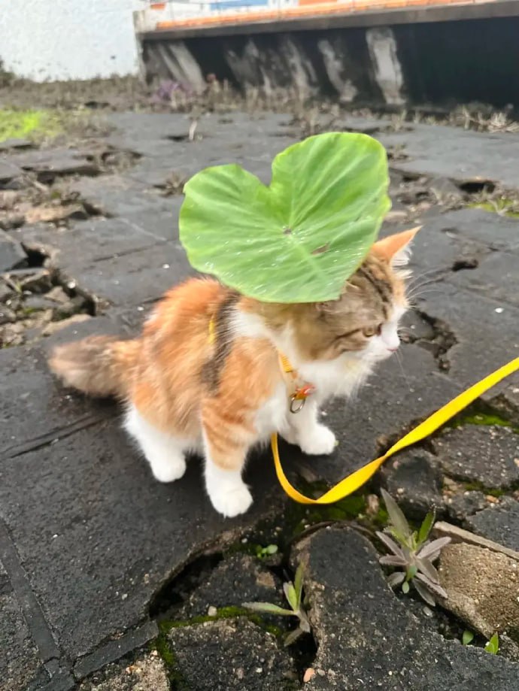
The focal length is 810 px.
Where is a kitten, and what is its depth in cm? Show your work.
Location: (242, 370)
Endpoints: (68, 385), (405, 310)
Apparent span = sqrt((405 - 68)**2 + (385 - 310)**2) = 345 px
Actual span ~ 36.0 cm
Distance = focal length * actual span / apparent span = 810 * 36.0 / 345 = 84.5 cm
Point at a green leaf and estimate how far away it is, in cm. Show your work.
Location: (289, 219)
Endpoints: (188, 256), (388, 182)
Apparent span = sqrt((388 - 188)**2 + (256 - 182)**2) = 213 px
Actual span ~ 16.8 cm
Distance = focal length * actual span / apparent span = 810 * 16.8 / 213 = 63.9 cm
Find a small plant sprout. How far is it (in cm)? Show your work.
Location: (411, 553)
Endpoints: (383, 489), (432, 605)
Apparent span = sqrt((432 - 383)**2 + (605 - 489)**2) = 126 px
Actual span ~ 12.1 cm
Distance = focal length * actual span / apparent span = 810 * 12.1 / 126 = 77.8 cm
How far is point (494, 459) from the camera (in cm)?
90.5
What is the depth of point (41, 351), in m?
1.14
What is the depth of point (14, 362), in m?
1.12
